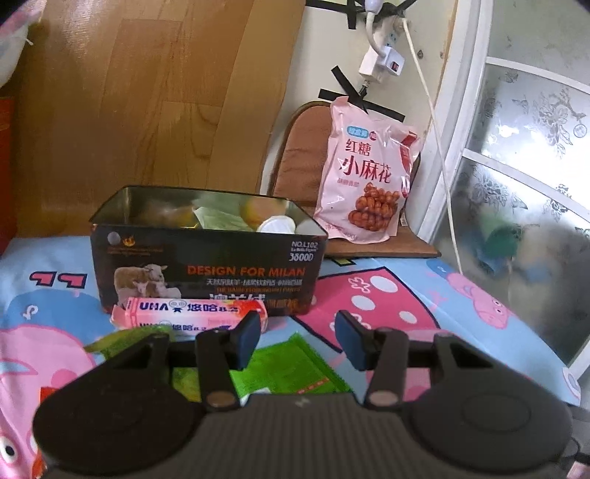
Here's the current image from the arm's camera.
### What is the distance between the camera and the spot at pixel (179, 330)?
19.4 centimetres

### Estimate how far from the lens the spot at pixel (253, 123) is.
37.5 centimetres

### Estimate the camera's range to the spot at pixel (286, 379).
16.8 centimetres

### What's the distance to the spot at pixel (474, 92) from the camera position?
48.8 centimetres

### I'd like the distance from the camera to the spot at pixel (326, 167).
42.0 centimetres

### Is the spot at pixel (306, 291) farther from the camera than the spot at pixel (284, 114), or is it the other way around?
The spot at pixel (284, 114)

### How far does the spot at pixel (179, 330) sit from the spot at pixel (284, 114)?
35.9 centimetres

